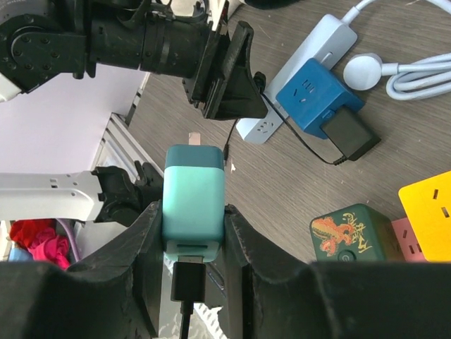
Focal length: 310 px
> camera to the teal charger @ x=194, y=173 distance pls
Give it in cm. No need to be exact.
13 centimetres
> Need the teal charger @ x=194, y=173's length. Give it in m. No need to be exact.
0.05 metres
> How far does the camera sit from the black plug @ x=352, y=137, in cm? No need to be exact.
31 centimetres
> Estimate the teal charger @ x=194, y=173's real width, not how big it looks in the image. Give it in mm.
26 millimetres
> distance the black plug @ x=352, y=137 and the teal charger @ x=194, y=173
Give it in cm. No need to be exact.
24 centimetres
